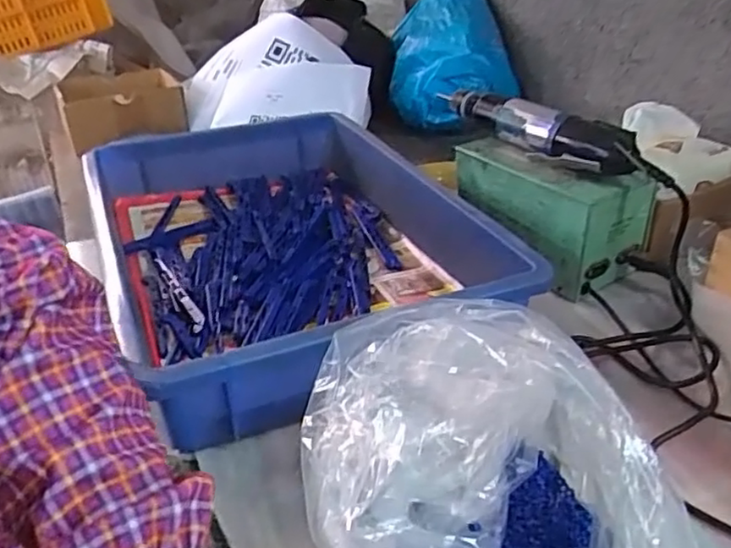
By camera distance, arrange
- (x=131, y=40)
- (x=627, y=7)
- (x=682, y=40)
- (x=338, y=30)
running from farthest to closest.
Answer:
(x=131, y=40) → (x=338, y=30) → (x=627, y=7) → (x=682, y=40)

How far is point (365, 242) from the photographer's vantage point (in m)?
0.66

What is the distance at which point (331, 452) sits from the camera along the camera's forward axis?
0.33m

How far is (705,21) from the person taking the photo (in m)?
0.68

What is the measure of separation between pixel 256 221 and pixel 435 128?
346 mm

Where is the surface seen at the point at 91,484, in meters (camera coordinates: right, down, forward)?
(-0.114, 0.088, 0.282)

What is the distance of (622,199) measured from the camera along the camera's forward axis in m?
0.55

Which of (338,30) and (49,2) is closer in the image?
(338,30)

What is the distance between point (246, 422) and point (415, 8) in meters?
0.79

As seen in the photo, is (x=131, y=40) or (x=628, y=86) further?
(x=131, y=40)

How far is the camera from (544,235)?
57.3cm

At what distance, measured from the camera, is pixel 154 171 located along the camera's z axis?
29.28 inches

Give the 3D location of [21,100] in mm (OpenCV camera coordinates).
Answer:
(-640, -323, 1253)

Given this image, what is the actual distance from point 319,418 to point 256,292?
25.6 cm

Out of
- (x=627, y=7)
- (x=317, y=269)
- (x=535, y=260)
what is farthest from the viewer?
(x=627, y=7)

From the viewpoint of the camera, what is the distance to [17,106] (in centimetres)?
126.2

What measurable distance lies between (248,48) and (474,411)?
74.9 cm

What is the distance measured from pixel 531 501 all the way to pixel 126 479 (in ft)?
0.72

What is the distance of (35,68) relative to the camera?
1214mm

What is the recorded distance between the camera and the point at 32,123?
1283 mm

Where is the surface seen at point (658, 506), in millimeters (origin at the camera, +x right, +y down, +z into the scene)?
(124, 99, 285)

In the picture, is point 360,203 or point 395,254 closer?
point 395,254

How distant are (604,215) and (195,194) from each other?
0.44 meters
